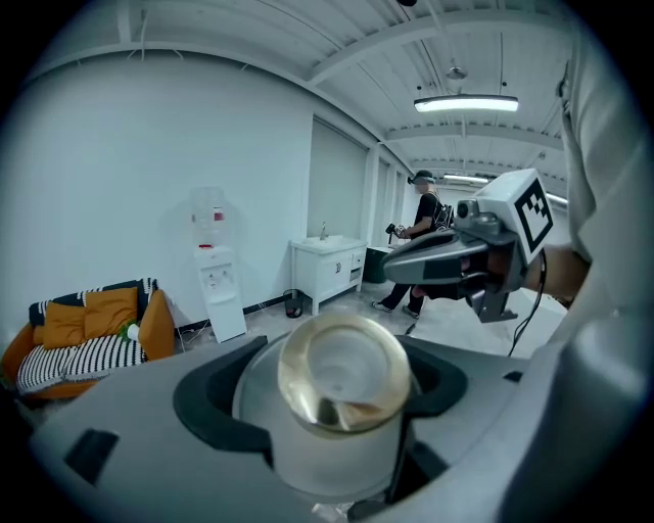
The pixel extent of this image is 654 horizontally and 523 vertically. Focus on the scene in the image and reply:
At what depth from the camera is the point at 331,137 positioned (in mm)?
2123

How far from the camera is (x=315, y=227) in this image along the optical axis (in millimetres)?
2321

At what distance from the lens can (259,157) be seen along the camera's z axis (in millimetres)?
1388

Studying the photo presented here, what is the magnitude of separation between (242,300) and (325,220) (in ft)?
5.544

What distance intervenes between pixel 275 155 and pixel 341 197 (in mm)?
1400

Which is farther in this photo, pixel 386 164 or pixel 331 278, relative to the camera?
pixel 386 164

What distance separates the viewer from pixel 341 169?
2451mm

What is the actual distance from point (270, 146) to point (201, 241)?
1245mm

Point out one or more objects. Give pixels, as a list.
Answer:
- container [342,409]

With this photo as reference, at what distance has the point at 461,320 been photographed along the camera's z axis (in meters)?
1.750

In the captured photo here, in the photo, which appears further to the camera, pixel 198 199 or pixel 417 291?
pixel 198 199

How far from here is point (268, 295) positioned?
189.5 centimetres

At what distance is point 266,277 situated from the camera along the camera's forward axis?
1811 millimetres

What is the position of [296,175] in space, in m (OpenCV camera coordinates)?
(-0.375, -1.081, 1.763)

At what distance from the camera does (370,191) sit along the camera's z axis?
9.977ft

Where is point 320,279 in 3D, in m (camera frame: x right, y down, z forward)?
(-0.075, 0.207, 1.759)

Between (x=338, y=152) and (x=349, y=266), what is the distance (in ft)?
6.355

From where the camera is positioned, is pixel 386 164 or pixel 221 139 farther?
pixel 386 164
